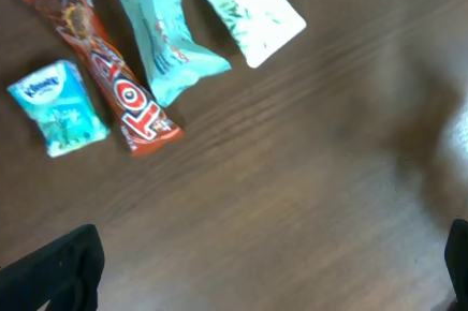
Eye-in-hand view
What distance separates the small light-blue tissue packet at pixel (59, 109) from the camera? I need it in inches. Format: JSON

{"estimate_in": 12}

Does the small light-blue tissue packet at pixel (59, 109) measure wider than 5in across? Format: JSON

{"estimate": false}

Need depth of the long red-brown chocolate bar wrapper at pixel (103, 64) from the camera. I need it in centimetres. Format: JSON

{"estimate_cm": 30}

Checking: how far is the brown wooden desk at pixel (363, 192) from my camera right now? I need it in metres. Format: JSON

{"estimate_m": 0.38}

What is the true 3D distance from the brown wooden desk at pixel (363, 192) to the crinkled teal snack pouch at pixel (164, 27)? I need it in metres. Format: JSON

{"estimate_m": 0.26}

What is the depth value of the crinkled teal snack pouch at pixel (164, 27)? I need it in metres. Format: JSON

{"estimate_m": 0.28}

